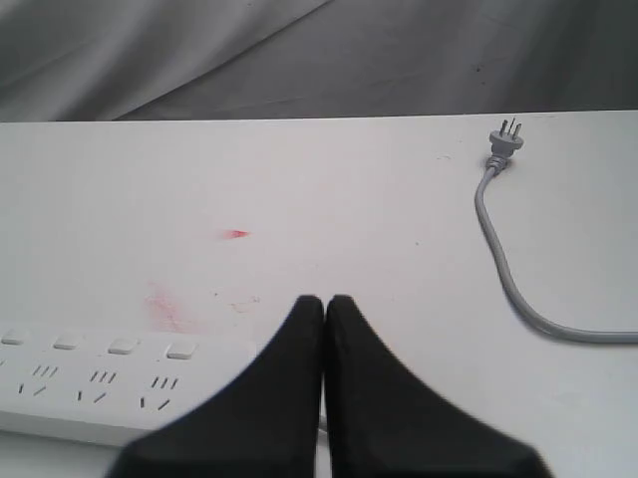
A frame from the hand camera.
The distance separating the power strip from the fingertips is 9 inches.
